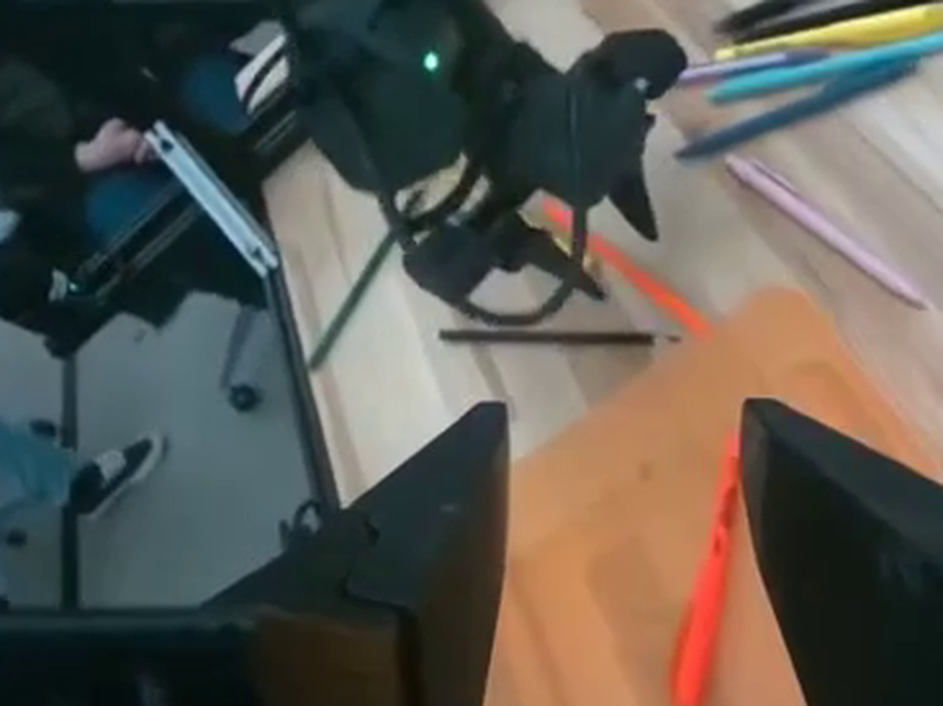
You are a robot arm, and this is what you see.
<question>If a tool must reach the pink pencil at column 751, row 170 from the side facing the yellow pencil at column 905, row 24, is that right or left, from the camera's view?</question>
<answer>Right</answer>
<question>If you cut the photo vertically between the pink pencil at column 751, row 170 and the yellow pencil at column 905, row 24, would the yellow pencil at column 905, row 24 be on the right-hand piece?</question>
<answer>Yes</answer>
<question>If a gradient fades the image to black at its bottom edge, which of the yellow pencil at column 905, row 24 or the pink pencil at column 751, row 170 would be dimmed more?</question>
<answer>The pink pencil</answer>
